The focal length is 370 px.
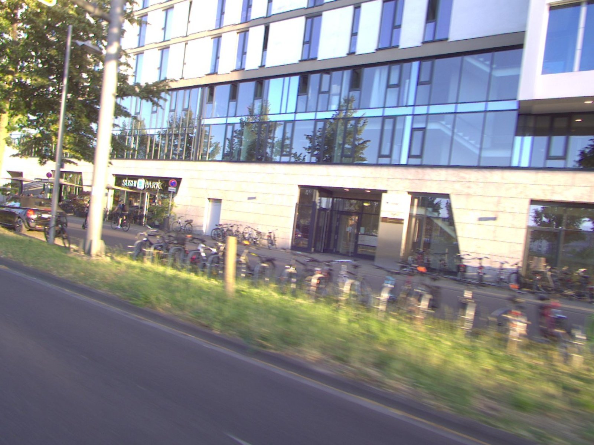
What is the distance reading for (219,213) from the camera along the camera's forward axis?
2407 centimetres

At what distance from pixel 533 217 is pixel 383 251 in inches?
247

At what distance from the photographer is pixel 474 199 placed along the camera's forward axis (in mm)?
16533

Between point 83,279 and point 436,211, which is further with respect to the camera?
point 436,211

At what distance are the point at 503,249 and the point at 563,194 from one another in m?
2.93

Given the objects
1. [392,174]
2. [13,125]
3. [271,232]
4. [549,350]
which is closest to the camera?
[549,350]

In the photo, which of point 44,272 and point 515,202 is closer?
point 44,272

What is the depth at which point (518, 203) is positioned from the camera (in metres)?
15.7

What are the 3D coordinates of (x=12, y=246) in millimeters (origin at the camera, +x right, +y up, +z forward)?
(-7368, -587, 9167)

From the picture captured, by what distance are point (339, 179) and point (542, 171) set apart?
8.81m

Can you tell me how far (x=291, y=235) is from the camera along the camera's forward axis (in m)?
21.0

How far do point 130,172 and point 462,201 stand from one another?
2381cm

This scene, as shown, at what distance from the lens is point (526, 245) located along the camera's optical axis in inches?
625

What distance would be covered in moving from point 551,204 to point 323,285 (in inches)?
503

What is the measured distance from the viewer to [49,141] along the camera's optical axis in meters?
11.9

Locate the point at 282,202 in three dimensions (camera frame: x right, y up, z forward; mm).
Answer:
(-861, 1134, 21376)

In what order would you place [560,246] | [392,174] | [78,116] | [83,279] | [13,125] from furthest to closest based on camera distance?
[392,174] → [560,246] → [78,116] → [13,125] → [83,279]

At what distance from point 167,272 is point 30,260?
2970mm

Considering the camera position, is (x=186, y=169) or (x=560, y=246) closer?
(x=560, y=246)

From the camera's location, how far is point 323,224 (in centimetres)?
2208

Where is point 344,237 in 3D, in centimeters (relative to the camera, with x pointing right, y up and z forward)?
(318, -94, 2462)

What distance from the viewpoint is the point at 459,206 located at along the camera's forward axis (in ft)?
55.2

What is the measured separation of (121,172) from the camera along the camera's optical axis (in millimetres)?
28986
